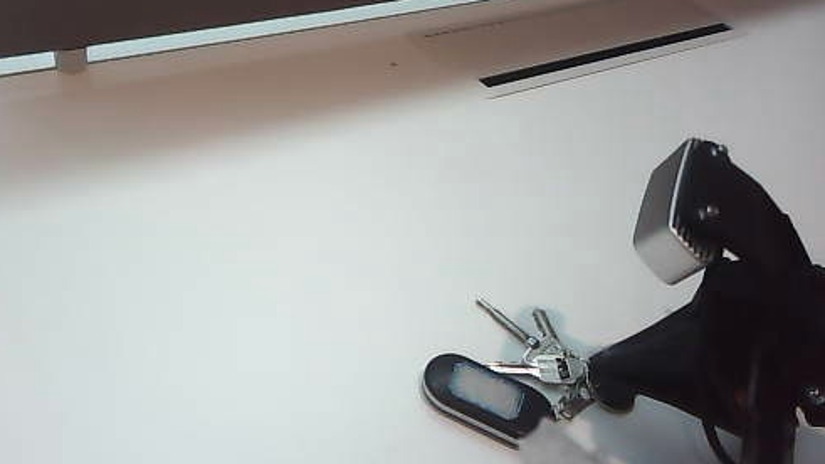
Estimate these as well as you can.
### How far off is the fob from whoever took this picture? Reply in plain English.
The camera is separated from the fob by 0.390 m.

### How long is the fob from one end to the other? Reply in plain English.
Measured along its longest side, the fob is about 0.061 m.

